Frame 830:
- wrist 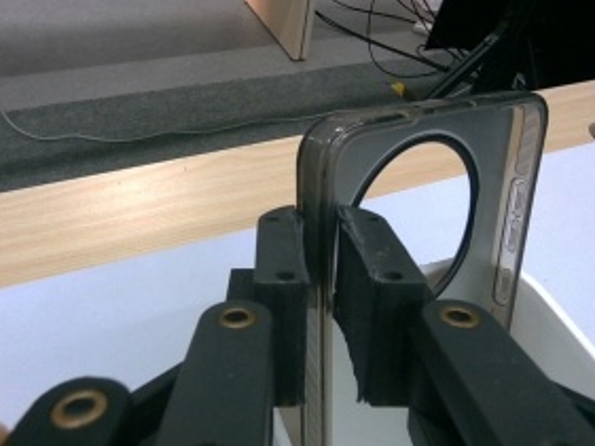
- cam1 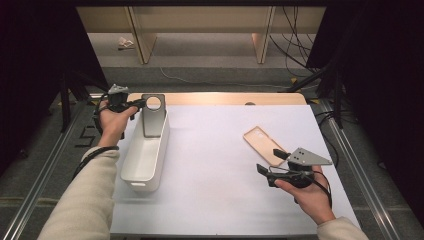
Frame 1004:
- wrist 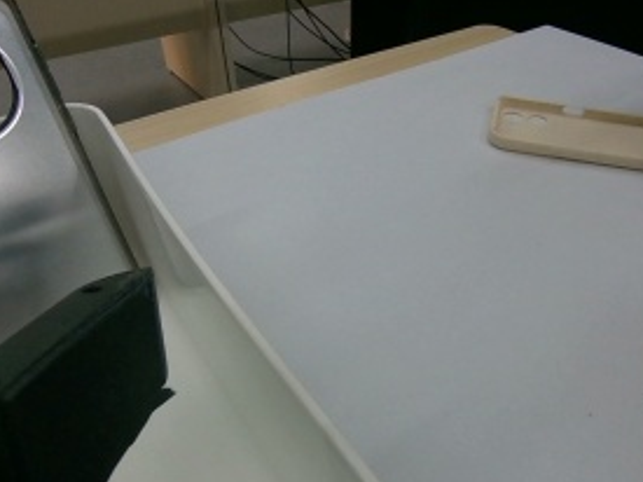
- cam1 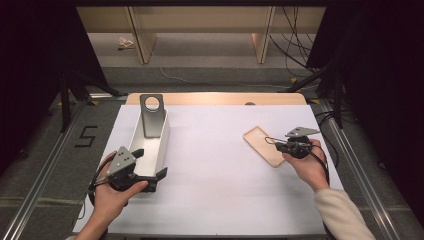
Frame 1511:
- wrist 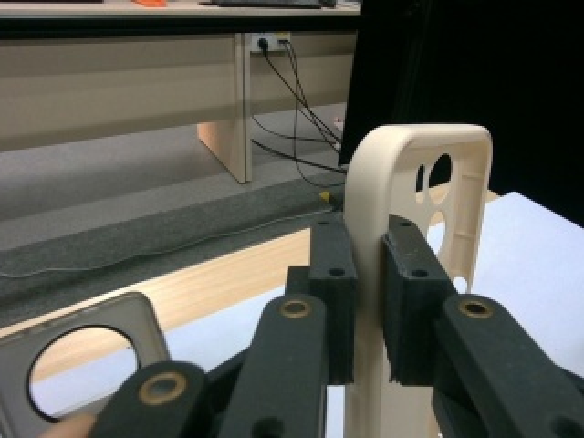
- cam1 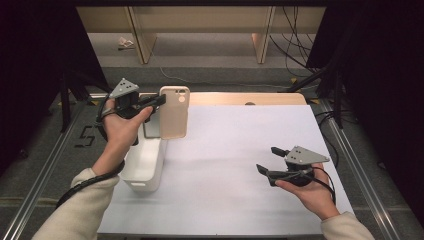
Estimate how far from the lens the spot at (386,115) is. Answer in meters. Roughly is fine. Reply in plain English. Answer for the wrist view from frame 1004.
Approximately 0.46m.
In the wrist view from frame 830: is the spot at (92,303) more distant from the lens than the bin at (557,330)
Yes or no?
Yes
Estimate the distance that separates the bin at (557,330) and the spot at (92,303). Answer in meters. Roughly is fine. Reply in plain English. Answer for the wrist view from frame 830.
Around 0.21m.
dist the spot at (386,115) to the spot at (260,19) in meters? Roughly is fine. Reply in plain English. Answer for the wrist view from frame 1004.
I get 2.06m.
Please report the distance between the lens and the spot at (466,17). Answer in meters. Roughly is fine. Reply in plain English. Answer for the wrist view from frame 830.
Roughly 1.40m.
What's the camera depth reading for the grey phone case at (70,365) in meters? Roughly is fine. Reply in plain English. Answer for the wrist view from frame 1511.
Its depth is about 0.38m.
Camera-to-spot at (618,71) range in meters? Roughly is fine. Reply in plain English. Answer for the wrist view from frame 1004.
Estimated at 0.52m.
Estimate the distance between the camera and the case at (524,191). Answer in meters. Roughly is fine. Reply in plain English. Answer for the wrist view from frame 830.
0.13m or so.
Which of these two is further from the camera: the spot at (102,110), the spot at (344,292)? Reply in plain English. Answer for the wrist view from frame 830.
The spot at (102,110) is further away.
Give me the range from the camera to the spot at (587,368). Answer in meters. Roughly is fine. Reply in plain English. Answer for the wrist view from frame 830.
Around 0.12m.
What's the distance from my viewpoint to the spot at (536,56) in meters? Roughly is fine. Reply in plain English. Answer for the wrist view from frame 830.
I'd say 1.36m.
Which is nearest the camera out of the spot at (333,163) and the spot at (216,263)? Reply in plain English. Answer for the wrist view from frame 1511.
It looks like the spot at (216,263) is nearer.
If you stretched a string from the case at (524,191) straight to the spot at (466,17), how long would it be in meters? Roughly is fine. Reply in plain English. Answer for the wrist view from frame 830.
1.48m or so.
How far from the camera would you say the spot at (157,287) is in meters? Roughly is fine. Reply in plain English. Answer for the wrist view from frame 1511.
0.46m or so.
